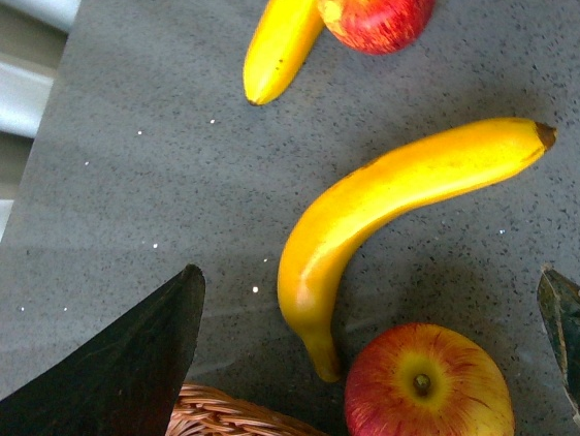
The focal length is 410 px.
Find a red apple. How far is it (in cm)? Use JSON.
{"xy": [420, 381], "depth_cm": 17.7}
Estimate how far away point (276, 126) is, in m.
0.312
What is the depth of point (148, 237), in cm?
35.8
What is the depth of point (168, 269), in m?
0.339
